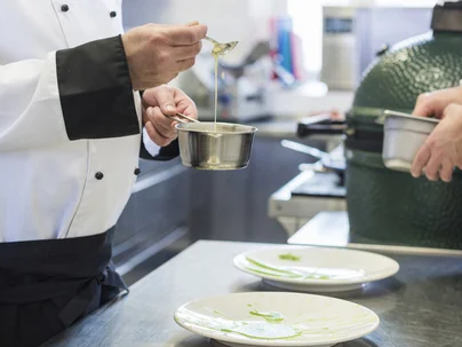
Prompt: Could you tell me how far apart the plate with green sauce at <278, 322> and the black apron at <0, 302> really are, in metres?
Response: Approximately 0.45 meters

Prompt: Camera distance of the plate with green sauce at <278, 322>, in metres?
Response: Approximately 1.94 meters

